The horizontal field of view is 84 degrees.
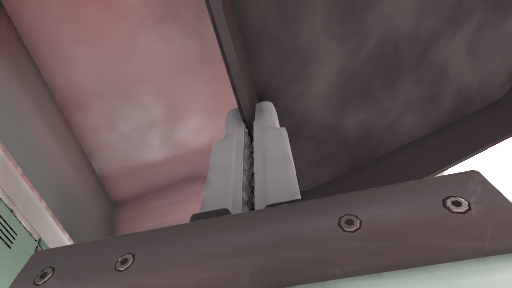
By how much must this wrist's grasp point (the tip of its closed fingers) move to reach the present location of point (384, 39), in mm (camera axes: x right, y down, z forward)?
(77, -49, 15)

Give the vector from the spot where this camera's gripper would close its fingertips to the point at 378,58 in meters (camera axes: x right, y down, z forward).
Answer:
(0.076, -0.040, 0.020)

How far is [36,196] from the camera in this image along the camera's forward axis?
0.713ft

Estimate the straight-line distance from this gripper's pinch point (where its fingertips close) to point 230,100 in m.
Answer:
0.23

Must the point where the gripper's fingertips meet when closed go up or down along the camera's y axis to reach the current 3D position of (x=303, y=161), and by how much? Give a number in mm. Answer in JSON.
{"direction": "down", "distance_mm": 24}

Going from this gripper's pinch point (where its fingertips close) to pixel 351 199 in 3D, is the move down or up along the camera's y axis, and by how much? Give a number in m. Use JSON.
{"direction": "down", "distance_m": 0.025}

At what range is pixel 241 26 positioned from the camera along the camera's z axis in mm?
135

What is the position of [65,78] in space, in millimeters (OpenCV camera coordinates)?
(-201, -69, 299)

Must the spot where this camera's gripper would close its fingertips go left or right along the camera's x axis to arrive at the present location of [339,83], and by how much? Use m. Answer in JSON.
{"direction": "right", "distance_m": 0.051}

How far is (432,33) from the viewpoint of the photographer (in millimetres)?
178

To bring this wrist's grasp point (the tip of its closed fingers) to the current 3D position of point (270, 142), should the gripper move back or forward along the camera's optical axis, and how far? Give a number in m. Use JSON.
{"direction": "back", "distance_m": 0.041}

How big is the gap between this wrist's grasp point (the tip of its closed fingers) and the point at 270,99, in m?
0.02

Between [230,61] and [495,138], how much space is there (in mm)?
218

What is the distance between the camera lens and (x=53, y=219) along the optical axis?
0.756 ft

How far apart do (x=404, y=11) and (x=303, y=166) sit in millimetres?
110

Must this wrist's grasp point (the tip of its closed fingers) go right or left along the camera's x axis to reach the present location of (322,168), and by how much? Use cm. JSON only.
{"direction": "right", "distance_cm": 4.8}

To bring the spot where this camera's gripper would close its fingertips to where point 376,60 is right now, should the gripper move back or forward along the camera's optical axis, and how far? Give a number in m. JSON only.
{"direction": "forward", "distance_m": 0.020}

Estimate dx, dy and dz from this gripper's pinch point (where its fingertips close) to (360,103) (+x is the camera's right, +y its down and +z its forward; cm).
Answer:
(6.9, -1.4, 3.1)

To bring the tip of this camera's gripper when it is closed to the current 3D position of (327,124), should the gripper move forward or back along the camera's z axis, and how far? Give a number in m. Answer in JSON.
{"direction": "forward", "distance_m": 0.029}

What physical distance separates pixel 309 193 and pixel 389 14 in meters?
0.12
